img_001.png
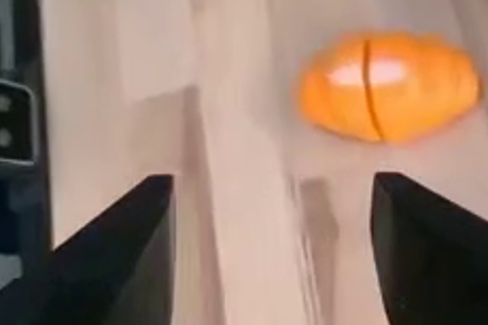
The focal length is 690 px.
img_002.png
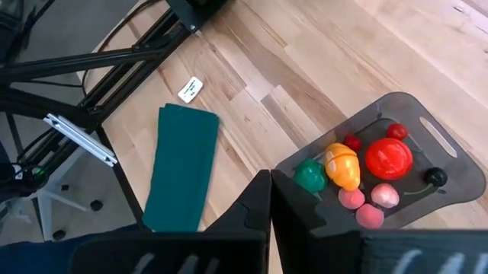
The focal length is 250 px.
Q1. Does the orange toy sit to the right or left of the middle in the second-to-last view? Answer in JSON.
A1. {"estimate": "right"}

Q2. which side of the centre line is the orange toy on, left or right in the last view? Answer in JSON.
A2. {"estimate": "right"}

